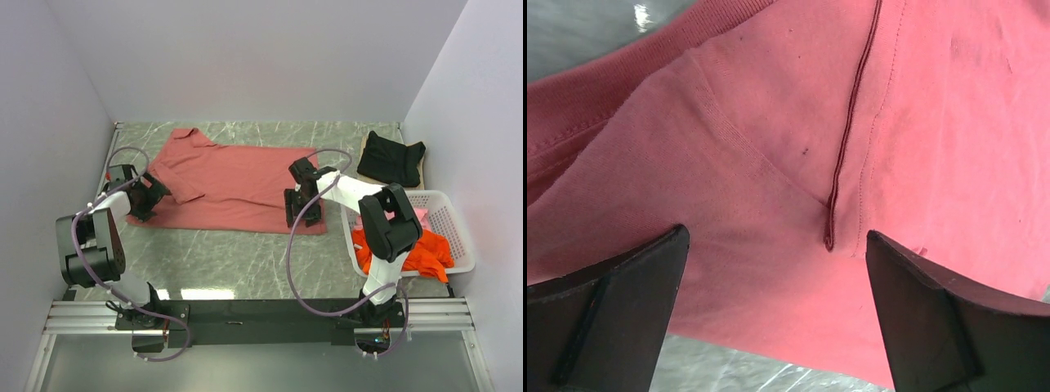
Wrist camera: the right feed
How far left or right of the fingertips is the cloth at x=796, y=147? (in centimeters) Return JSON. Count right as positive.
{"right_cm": 1.0}

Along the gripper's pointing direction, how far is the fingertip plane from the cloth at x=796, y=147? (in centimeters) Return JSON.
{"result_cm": 3.9}

